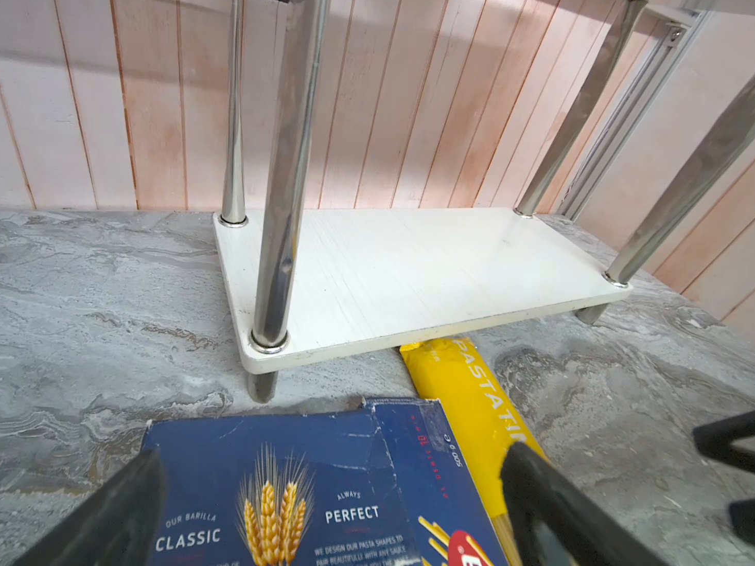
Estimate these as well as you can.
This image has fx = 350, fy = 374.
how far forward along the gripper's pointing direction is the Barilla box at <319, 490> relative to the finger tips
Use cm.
4.9
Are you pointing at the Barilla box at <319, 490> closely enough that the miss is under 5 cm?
No.
